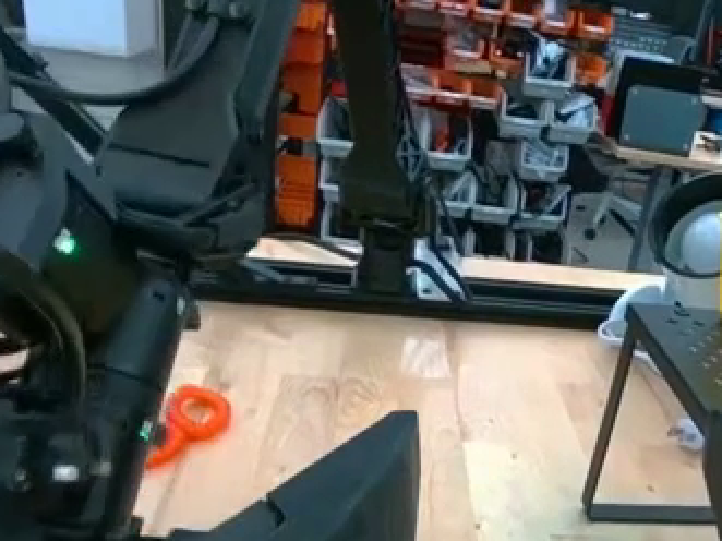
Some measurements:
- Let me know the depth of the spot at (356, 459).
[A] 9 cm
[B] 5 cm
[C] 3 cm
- A
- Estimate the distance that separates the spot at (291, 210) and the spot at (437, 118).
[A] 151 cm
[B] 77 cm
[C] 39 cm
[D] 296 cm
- B
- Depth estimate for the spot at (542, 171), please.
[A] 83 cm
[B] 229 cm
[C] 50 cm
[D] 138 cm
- B
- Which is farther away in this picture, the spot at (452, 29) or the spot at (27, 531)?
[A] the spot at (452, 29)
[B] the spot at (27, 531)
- A
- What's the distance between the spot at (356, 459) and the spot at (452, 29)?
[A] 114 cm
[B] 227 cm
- B
